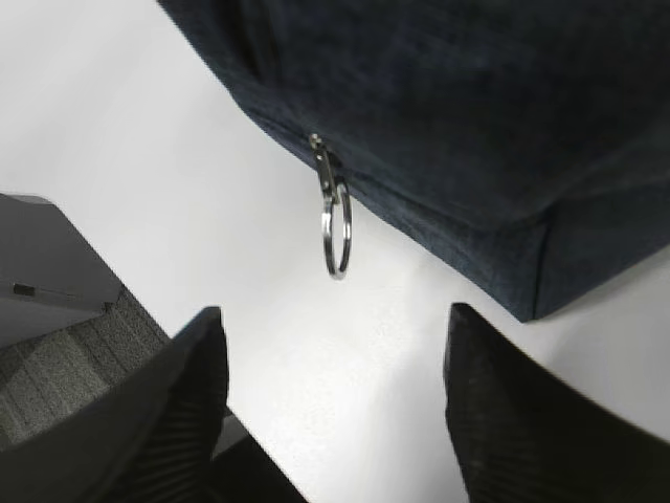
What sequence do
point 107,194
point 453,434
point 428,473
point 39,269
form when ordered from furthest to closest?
1. point 39,269
2. point 107,194
3. point 428,473
4. point 453,434

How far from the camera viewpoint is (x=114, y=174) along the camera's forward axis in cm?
28.1

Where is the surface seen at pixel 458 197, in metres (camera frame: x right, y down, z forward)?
(0.023, -0.007, 0.096)

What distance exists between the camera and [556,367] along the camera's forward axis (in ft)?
0.591

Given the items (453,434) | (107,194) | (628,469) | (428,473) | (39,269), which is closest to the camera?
(628,469)

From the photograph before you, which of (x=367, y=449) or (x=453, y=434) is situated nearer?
(x=453, y=434)

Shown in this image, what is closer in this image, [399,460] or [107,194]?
[399,460]

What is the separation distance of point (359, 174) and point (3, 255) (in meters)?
1.011

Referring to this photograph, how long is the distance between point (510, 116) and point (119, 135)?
0.269 meters

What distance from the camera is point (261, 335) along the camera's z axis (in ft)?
0.736

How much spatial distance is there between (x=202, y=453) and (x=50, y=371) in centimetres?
130.7

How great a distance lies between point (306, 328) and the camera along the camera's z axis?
8.57 inches

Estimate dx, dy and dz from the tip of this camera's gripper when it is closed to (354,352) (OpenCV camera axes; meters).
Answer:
(0.008, 0.023, 0.086)

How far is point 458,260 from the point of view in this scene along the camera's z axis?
0.167 metres

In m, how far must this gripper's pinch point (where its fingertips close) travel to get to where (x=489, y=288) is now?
0.072

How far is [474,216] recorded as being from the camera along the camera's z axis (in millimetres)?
104

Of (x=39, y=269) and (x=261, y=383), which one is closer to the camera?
(x=261, y=383)

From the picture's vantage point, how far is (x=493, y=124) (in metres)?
0.066

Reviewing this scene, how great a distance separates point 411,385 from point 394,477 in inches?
1.30

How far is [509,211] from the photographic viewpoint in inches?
3.63

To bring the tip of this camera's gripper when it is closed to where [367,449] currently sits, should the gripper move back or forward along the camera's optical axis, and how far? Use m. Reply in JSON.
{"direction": "forward", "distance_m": 0.074}

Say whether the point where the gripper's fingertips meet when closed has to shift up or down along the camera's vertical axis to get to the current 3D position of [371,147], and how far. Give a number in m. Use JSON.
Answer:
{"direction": "up", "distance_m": 0.041}

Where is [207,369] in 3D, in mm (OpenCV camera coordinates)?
(-26, 27, 102)

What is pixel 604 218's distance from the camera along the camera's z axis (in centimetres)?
10.9

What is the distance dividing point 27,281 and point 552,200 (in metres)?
1.113

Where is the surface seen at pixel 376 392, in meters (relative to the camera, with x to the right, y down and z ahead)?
(0.015, 0.062, 0.200)

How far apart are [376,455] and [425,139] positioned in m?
0.150
